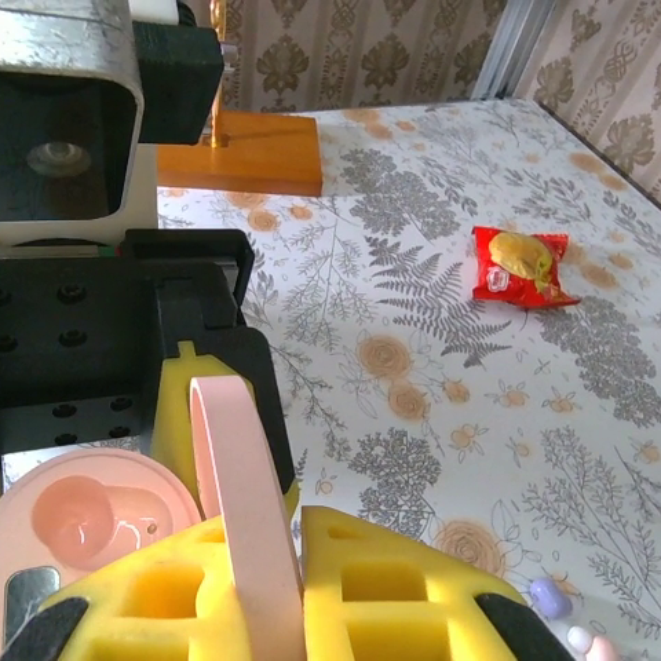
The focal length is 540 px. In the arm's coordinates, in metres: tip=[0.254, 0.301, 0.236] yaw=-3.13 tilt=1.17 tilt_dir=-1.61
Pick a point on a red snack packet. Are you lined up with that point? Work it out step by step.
Red snack packet: at (518, 265)
Spot straight below the gripper: (279, 535)
Offset right in the picture ≈ 0.228 m
Offset up in the picture ≈ 0.298 m
Picture right, in the arm's axes = (cos(yaw), sin(yaw)) = (cos(-3.13), sin(-3.13)) = (-1.000, -0.012)
Picture up, in the arm's axes = (-sin(yaw), cos(yaw)) = (0.012, -1.000)
Move = offset right * picture right + offset up * picture up = 0.228 * (-1.000, -0.012) + 0.298 * (0.012, -1.000) = (-0.224, -0.301) m
Target = tip + move = (0.254, 0.301) + (-0.224, -0.301) = (0.030, 0.000) m
Length of the move = sqrt((-0.224)^2 + (-0.301)^2) = 0.375 m
Lined up (within 0.02 m)? 0.375 >= 0.02, so no
